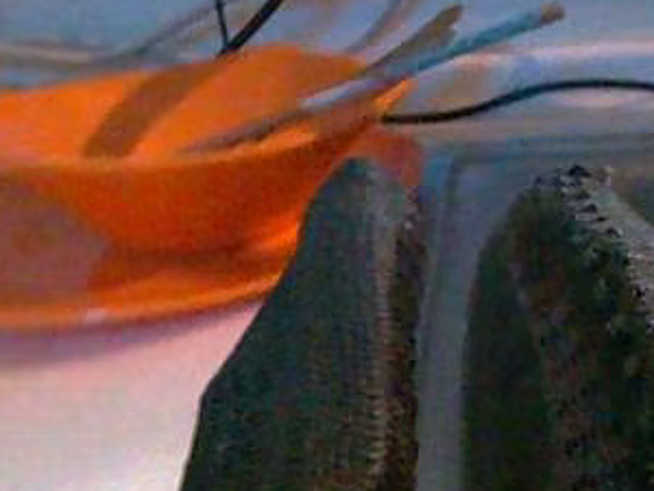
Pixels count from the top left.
which of the spot at pixel [319, 127] and the spot at pixel [622, 376] does the camera see from farther away
Format: JSON Answer: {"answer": "spot at pixel [319, 127]"}
which of the spot at pixel [395, 459] and the spot at pixel [526, 136] does the camera see from farther away
Format: JSON Answer: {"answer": "spot at pixel [526, 136]"}
which of the spot at pixel [247, 258] and the spot at pixel [151, 153] does the camera see from farther away
Format: JSON Answer: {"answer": "spot at pixel [151, 153]"}
How far is the spot at pixel [591, 306] from where the picture was taken in inches? No need to be exact. Format: JSON Answer: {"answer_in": 3}
How far is the spot at pixel [526, 136] to the spot at pixel [247, 258] in inches? No need to be exact. Format: JSON Answer: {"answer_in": 8}
Distance between the spot at pixel [319, 127] and the spot at pixel [622, 376] please
Report lengths in inches. No need to be exact. Format: JSON Answer: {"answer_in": 11}
